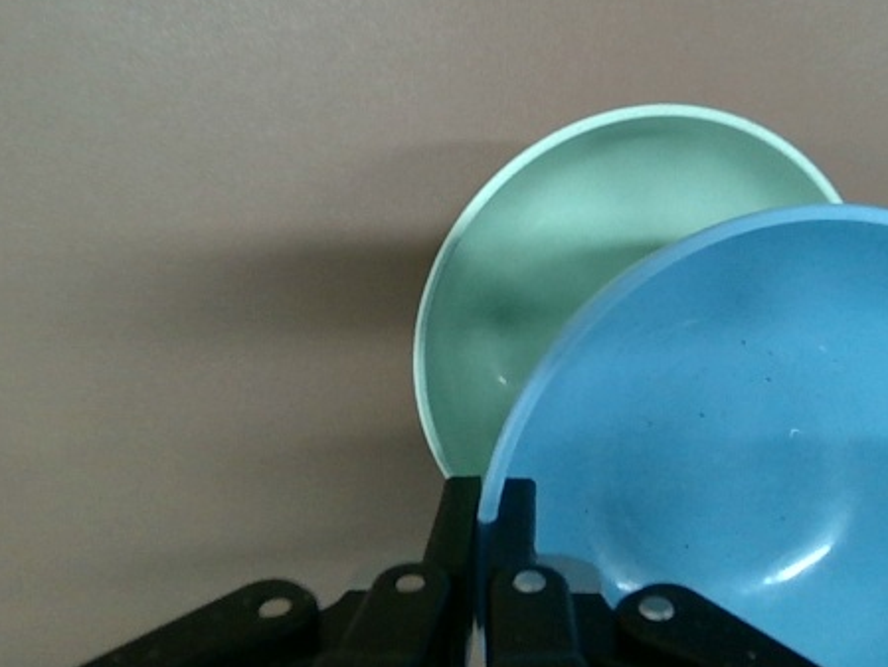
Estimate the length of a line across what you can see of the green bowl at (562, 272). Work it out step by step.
True size ≈ 12.3 cm
Edge pixels: (414, 380), (752, 122)
Size in pixels = √((752 - 414)² + (380 - 122)²) = 425 px
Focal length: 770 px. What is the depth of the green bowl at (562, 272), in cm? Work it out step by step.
Distance = focal length × true size / size in pixels = 770 × 12.3 / 425 = 22.3 cm
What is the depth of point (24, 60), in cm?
21.8
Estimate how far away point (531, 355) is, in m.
0.252
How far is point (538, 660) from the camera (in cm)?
9.2
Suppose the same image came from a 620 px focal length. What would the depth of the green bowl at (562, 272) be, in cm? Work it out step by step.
Distance = focal length × true size / size in pixels = 620 × 12.3 / 425 = 17.9 cm
